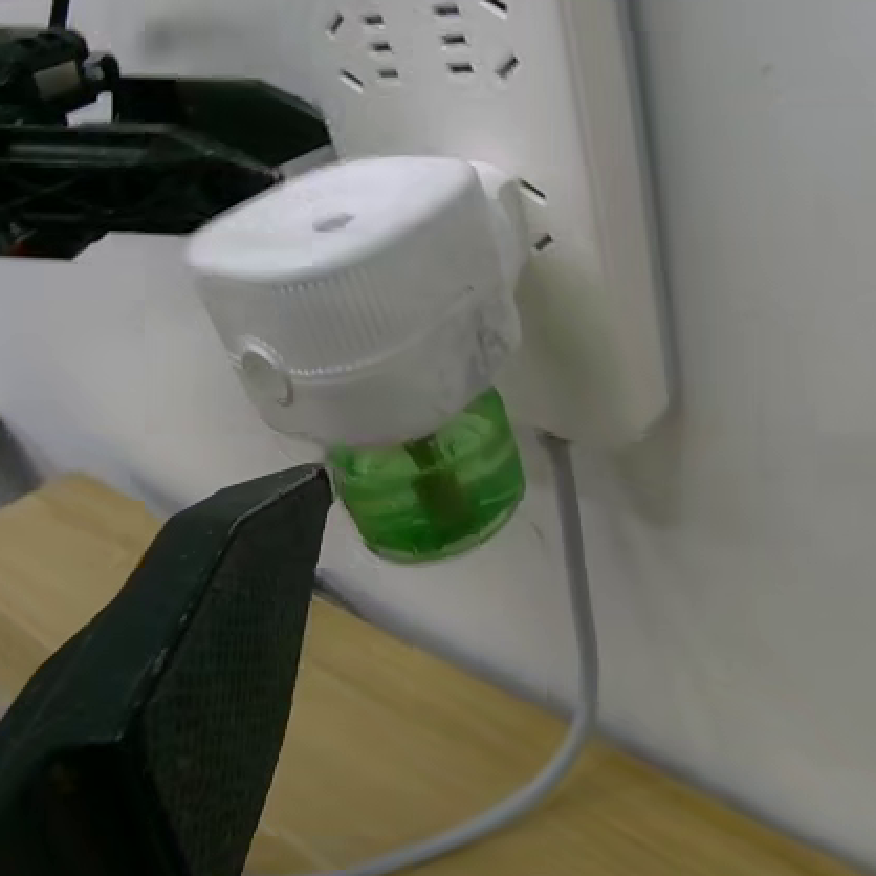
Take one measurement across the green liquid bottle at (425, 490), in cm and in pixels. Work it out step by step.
True size ~ 4.1 cm
Endpoints: (353, 519), (519, 454)
Size in pixels = sqrt((519 - 353)**2 + (519 - 454)**2) = 178 px
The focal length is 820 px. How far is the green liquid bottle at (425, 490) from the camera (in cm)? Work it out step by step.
Distance = focal length * true size / size in pixels = 820 * 4.1 / 178 = 18.9 cm
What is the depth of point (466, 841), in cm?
32.8
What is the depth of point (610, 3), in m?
0.173
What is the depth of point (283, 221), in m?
0.166
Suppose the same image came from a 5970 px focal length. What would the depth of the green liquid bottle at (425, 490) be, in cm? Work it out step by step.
Distance = focal length * true size / size in pixels = 5970 * 4.1 / 178 = 137.5 cm
